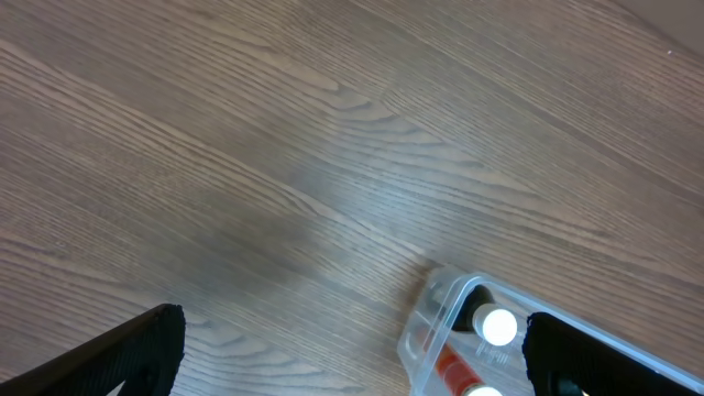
Quick one: the white cap at pixel column 495, row 323 narrower than 0.02 m?
Options: Yes | No
No
Is it left or right that the container at pixel column 497, row 362 needs to move in order to be horizontally centred in the image?
Options: left | right
left
Which 3D move takes the container at pixel column 497, row 362 to the white cap at pixel column 495, row 323, stated as camera left/right, up/down and forward/back distances?
Options: 0.052 m left, 0.088 m up, 0.124 m back | 0.052 m right, 0.088 m up, 0.124 m back | 0.052 m left, 0.088 m down, 0.124 m back | 0.052 m right, 0.088 m down, 0.124 m back
0.052 m left, 0.088 m up, 0.124 m back
